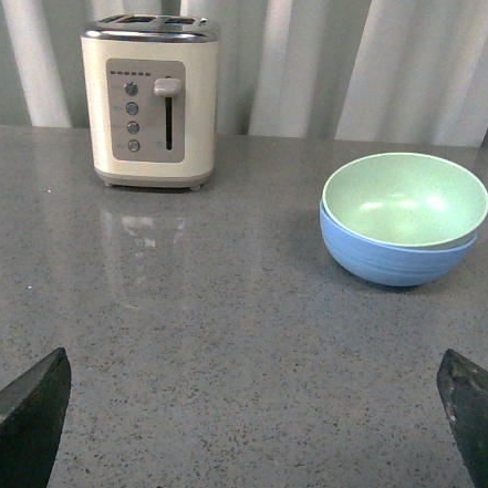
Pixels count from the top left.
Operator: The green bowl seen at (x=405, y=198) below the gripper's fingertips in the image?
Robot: No.
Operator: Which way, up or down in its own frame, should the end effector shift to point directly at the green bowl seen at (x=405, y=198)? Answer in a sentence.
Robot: In the tool frame, pointing straight at the green bowl seen at (x=405, y=198) requires the gripper to move down.
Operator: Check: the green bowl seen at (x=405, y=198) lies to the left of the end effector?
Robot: No.
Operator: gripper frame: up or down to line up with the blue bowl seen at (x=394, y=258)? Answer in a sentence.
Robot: To aim directly at the blue bowl seen at (x=394, y=258), the end effector must shift, in its own frame, down.
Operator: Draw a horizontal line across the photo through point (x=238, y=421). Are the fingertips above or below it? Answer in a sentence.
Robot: In the photo, the fingertips are above point (x=238, y=421).
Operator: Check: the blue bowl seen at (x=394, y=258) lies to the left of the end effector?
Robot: No.
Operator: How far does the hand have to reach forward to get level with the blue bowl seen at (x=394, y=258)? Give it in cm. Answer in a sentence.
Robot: Ignoring sideways offset, the blue bowl seen at (x=394, y=258) is ahead of the fingertips along the gripper's pointing direction by 22.8cm.
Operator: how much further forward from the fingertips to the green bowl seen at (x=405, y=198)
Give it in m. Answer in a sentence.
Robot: The remaining forward travel before the fingers are even with the green bowl seen at (x=405, y=198) is 0.335m.
